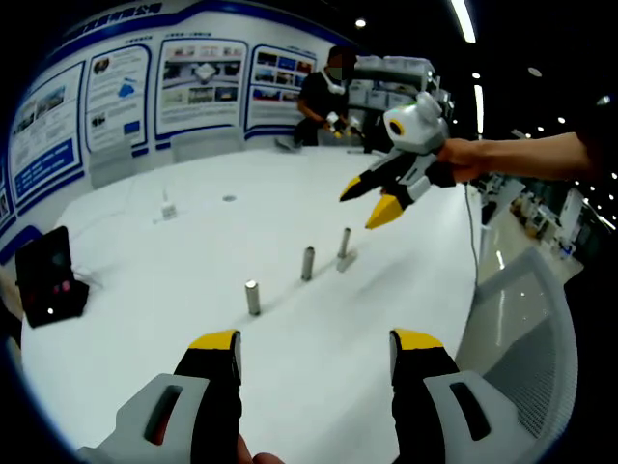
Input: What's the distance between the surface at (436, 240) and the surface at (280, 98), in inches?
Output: 94.9 inches
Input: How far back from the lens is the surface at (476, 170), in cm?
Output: 21.8 centimetres
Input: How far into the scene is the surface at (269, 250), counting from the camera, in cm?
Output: 35.4 centimetres
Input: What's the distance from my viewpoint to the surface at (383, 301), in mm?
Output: 285 millimetres
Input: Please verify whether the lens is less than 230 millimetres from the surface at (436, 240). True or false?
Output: false
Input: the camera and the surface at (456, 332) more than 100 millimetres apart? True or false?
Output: true
